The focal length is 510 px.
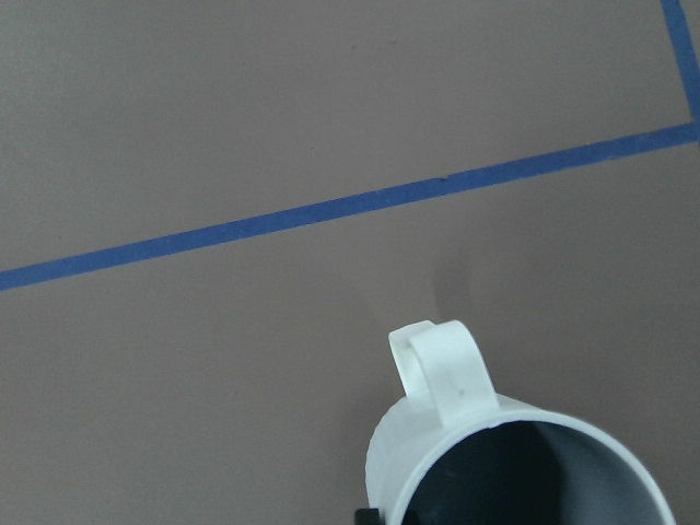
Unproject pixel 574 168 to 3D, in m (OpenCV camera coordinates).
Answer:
(0.113, -0.049, 0.256)

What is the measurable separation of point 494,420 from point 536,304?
3.78 inches

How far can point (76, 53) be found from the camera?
27.5cm

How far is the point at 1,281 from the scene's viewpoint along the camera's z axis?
270 mm

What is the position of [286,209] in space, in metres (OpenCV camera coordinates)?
(-0.033, -0.029, 0.264)

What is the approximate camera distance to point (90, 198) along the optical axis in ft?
0.887

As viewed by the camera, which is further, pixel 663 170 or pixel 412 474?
pixel 663 170

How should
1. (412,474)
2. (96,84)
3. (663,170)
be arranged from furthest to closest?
1. (96,84)
2. (663,170)
3. (412,474)

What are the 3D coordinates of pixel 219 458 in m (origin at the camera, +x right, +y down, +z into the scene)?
(-0.067, 0.098, 0.258)

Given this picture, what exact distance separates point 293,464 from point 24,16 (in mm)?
282

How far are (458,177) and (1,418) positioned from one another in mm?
270

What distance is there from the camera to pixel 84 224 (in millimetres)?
270

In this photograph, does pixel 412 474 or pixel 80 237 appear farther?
pixel 80 237

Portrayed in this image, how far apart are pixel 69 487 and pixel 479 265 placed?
9.44 inches

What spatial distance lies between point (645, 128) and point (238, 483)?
0.272 m

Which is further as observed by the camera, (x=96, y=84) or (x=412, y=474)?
(x=96, y=84)

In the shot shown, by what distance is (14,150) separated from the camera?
0.274m

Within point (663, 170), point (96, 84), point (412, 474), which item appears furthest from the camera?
point (96, 84)

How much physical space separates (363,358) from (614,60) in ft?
0.648

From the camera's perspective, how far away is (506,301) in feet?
0.834

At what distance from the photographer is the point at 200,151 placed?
0.880 ft

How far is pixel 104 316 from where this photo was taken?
266mm

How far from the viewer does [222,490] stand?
10.14 inches
